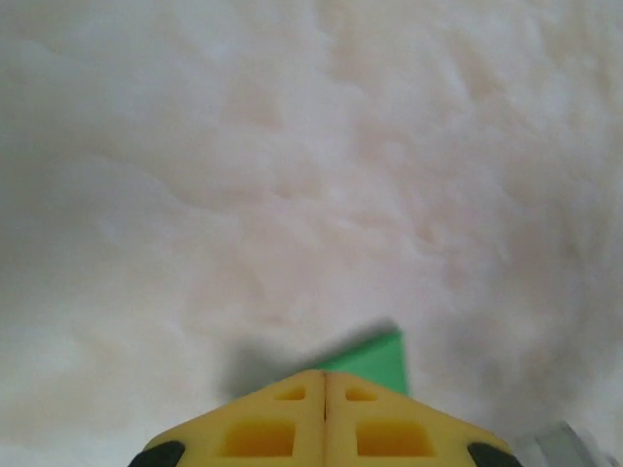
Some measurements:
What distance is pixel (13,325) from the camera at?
112 millimeters.
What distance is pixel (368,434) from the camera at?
72 millimeters.
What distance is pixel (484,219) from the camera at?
233 millimeters.
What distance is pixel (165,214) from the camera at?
134 millimeters.
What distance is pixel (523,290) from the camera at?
259 millimeters.
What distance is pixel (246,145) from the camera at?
149 millimeters.
